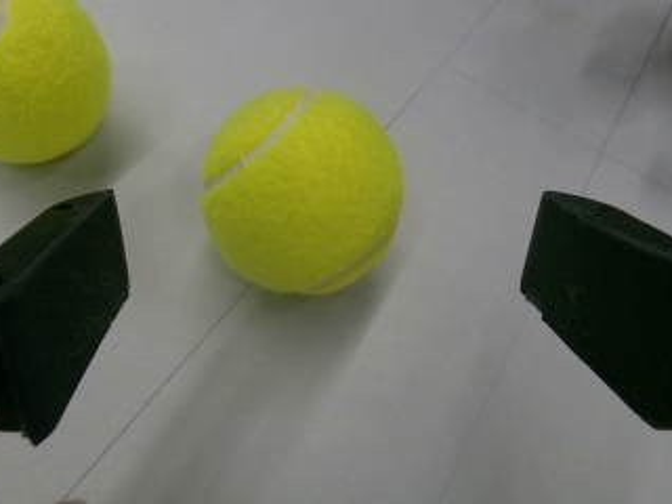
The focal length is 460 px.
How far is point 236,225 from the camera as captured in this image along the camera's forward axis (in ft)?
0.415

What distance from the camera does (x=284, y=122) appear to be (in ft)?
0.408

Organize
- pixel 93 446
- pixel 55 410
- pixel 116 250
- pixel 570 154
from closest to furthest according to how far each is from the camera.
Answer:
1. pixel 55 410
2. pixel 116 250
3. pixel 93 446
4. pixel 570 154

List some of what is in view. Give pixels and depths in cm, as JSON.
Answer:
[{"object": "ball", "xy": [303, 190], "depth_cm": 12.0}]

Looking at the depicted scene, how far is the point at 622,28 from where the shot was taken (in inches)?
11.96

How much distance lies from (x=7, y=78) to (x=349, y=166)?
107mm

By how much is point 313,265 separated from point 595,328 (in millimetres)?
70

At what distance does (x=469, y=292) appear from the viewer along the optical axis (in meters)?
0.185

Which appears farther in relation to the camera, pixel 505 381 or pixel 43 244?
pixel 505 381

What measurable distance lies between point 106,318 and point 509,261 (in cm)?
16.2

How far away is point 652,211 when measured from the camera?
228 mm

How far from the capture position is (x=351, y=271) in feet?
0.461

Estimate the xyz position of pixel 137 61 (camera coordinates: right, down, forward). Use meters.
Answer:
(-0.095, -0.091, 0.209)

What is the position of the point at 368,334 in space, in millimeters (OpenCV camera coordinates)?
(11, 30, 167)

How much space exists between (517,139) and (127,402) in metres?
0.210

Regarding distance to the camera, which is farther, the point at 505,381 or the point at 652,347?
the point at 505,381

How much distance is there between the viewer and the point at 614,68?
0.921 feet

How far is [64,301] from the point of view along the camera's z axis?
0.233 ft
